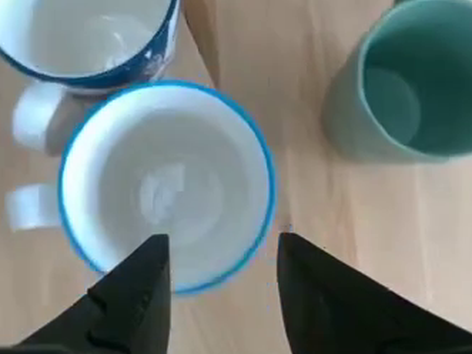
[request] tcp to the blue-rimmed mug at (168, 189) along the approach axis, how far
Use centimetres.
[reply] 7.5 centimetres
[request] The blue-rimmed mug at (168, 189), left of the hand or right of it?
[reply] left
